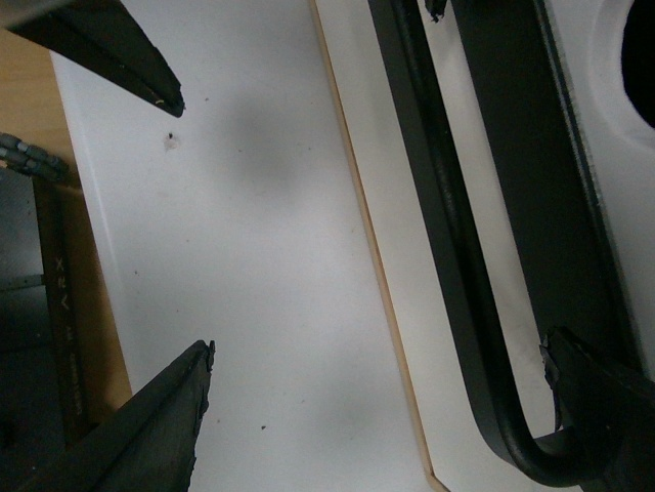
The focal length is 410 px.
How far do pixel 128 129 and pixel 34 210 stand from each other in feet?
2.71

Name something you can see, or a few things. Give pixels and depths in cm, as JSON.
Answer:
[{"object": "drawer", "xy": [606, 174], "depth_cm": 9.0}]

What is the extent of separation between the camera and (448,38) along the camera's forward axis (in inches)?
4.98

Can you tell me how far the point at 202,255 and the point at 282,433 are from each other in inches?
4.81

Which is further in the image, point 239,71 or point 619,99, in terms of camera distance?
point 239,71

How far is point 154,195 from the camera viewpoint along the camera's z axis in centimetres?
25.4

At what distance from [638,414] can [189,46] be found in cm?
29.6

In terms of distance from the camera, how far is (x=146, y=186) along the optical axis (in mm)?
254

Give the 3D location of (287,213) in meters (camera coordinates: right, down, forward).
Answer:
(-0.027, -0.025, 0.271)

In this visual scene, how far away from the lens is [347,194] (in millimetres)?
281

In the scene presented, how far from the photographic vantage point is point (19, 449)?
776 mm

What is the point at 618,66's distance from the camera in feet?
0.28

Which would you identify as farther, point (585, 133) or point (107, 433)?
point (585, 133)

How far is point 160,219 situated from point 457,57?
197mm

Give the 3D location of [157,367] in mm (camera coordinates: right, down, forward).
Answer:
(-102, 70, 243)

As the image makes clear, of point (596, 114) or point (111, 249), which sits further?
point (111, 249)

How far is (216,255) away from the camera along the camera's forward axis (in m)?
0.26

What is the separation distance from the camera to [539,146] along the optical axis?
10.1cm
